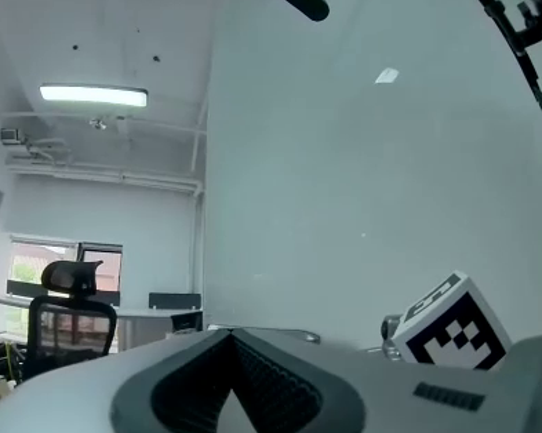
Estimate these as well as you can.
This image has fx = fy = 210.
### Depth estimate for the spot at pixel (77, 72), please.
Its depth is about 175 cm.

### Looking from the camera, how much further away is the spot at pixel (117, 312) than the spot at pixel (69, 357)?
Around 178 cm, I think.

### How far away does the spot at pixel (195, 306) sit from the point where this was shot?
Approximately 294 cm.

